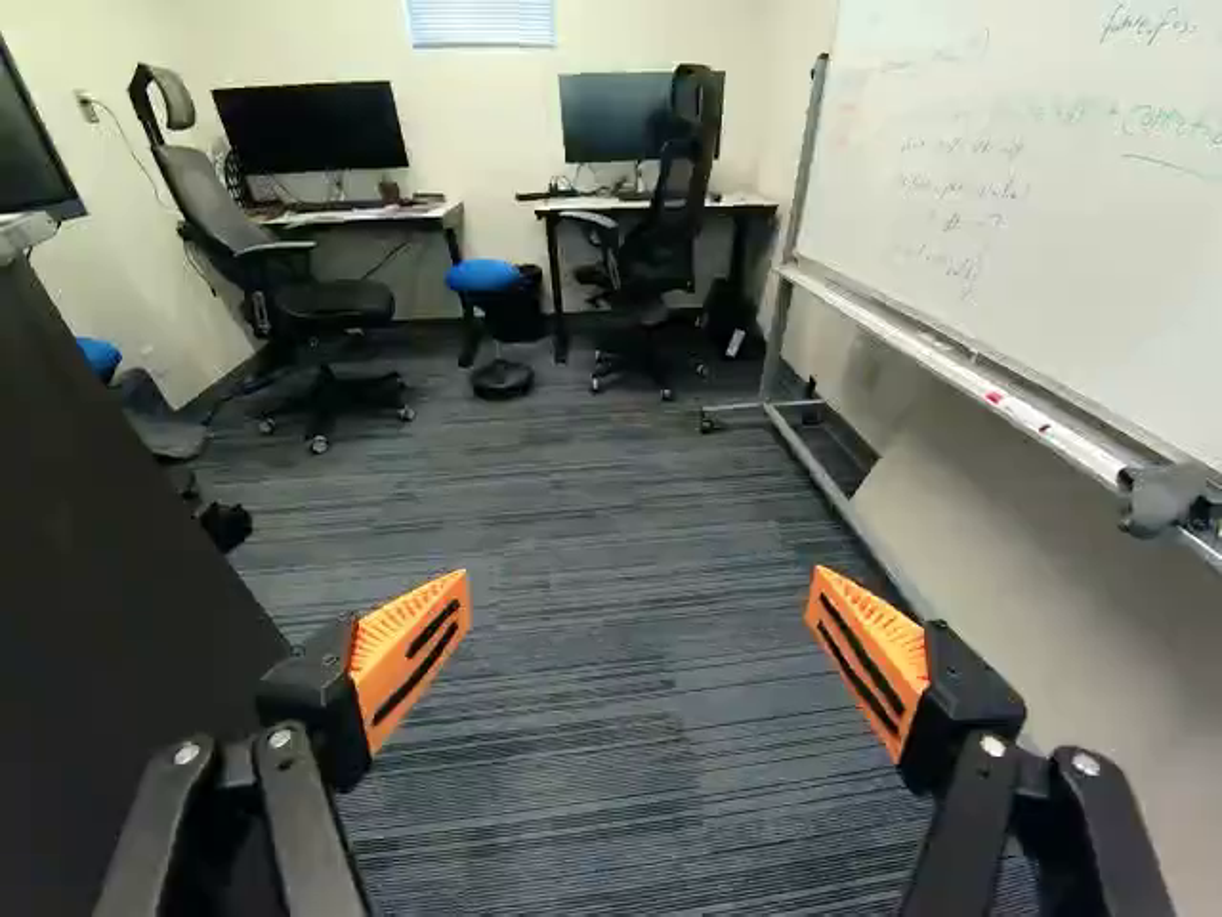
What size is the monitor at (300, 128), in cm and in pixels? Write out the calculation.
True size ≈ 81.0 cm
Edge pixels: (226, 132), (397, 124)
Apparent size = √((397 - 226)² + (132 - 124)²) = 171 px
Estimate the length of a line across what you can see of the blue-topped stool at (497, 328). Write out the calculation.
True size ≈ 60.7 cm
Edge pixels: (493, 261), (503, 398)
Apparent size = √((503 - 493)² + (398 - 261)²) = 137 px
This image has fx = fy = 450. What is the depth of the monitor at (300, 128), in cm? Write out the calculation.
Depth = focal length · true size / apparent size = 450 · 81.0 / 171 = 213.2 cm
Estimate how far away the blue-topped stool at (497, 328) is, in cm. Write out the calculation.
Depth = focal length · true size / apparent size = 450 · 60.7 / 137 = 199.4 cm
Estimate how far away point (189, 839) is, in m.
0.088
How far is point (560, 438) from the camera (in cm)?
197.8
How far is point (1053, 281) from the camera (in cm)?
74.6
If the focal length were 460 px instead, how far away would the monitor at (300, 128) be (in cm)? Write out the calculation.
Depth = focal length · true size / apparent size = 460 · 81.0 / 171 = 217.9 cm
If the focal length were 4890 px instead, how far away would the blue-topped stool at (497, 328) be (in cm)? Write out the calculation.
Depth = focal length · true size / apparent size = 4890 · 60.7 / 137 = 2166.6 cm
